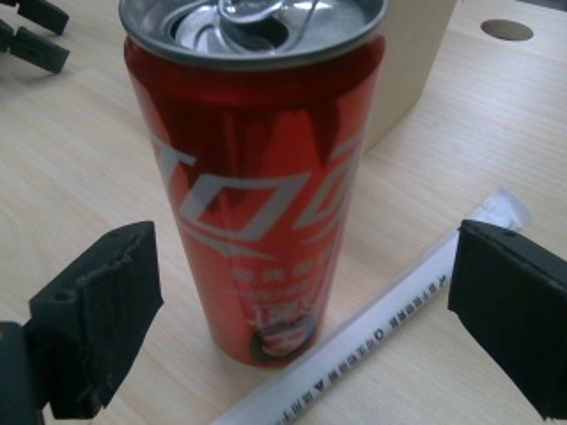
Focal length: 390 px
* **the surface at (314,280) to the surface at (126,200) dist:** 6 inches
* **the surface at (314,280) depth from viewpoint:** 5 inches
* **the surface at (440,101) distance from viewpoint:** 12 inches
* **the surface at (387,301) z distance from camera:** 7 inches
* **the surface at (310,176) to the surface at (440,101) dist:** 10 inches
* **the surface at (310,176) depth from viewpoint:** 4 inches
